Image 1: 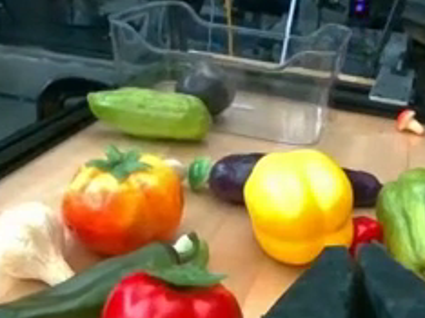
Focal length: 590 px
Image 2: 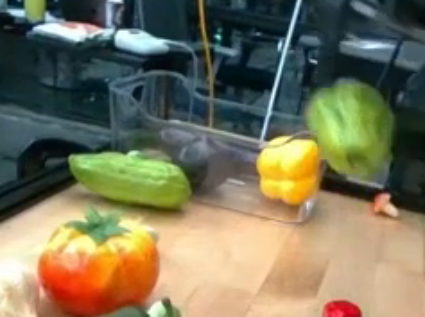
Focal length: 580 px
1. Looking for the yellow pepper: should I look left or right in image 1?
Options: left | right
right
